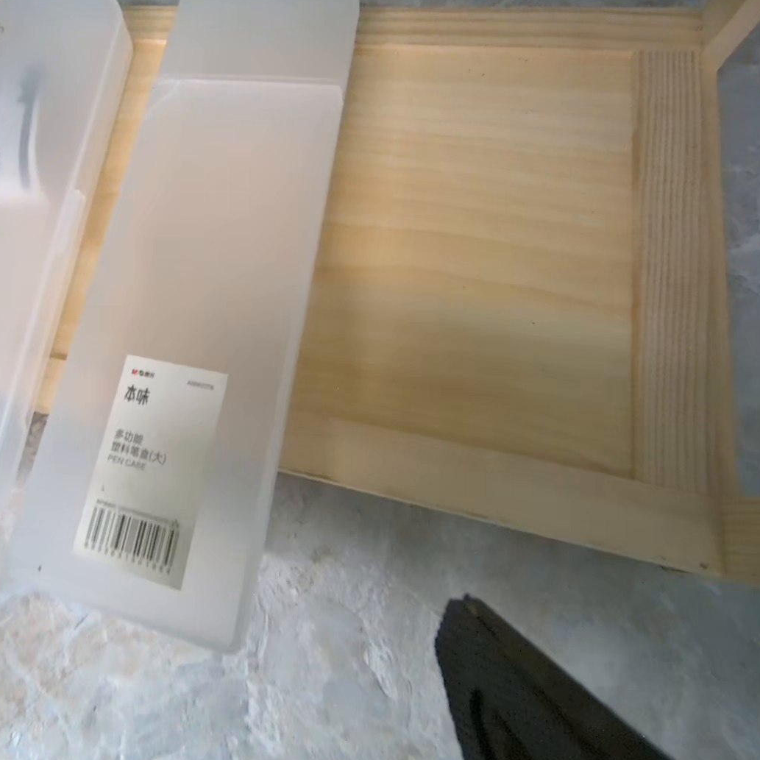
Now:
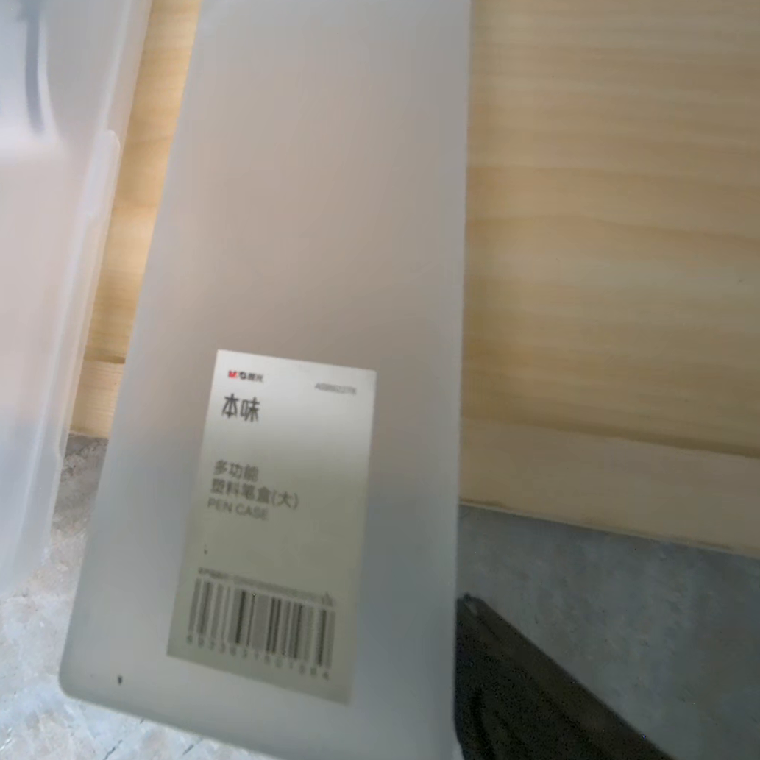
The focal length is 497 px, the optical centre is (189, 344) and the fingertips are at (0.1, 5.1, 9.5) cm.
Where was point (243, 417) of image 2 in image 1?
[137, 401]
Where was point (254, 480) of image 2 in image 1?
[140, 444]
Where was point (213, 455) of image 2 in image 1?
[115, 426]
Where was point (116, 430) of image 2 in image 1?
[54, 407]
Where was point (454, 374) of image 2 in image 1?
[286, 380]
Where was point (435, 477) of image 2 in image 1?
[258, 449]
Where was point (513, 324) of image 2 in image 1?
[362, 346]
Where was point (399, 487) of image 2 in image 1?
[232, 453]
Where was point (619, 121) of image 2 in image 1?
[463, 195]
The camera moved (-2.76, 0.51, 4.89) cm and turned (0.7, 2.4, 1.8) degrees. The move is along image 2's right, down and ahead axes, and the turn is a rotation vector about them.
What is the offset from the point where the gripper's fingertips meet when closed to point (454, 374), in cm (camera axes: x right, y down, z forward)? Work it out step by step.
Same point in image 1: (286, 380)
Lens distortion: small
Corrected for the turn = (286, 380) rotated by (-0.7, -2.4, -1.8) degrees = (266, 383)
Parallax in x = 266 − 454 = -188 px
Pixels from centre = 266 − 189 = 77 px
Depth = (focal length × move right − pixels from centre × move ahead) / parallax = (497 × (-2.76) − 77 × 4.89) / (-188) = (-1371.72 − 376.53) / (-188) = -1748.25 / (-188) = 9.3 cm
Right of the camera = (x − centre x) × depth / focal length = (454 − 189) × 9.3 / 497 = 5.0 cm
Down from the camera = (y − centre y) × depth / focal length = (374 − 344) × 9.3 / 497 = 0.6 cm
From the fingertips = (right, down, depth) − fingertips = (5.0, 0.6, 9.3) − (0.1, 5.1, 9.5) = (4.9, -4.5, -0.2) cm
If I closed now, would that point be between the fingertips? no
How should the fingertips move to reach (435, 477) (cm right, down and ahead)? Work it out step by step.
Same point in image 1: (258, 449)
Lens distortion: small
Corrected for the turn = (258, 449) rotated by (-0.7, -2.4, -1.8) degrees = (240, 453)
Parallax in x = 240 − 435 = -195 px
Pixels from centre = 240 − 189 = 51 px
Depth = (focal length × move right − pixels from centre × move ahead) / parallax = (497 × (-2.76) − 51 × 4.89) / (-195) = (-1371.72 − 249.39) / (-195) = -1621.11 / (-195) = 8.3 cm
Right of the camera = (x − centre x) × depth / focal length = (435 − 189) × 8.3 / 497 = 4.1 cm
Down from the camera = (y − centre y) × depth / focal length = (477 − 344) × 8.3 / 497 = 2.2 cm
From the fingertips = (right, down, depth) − fingertips = (4.1, 2.2, 8.3) − (0.1, 5.1, 9.5) = (4.0, -2.9, -1.2) cm
If I closed now, would that point be between the fingertips? no
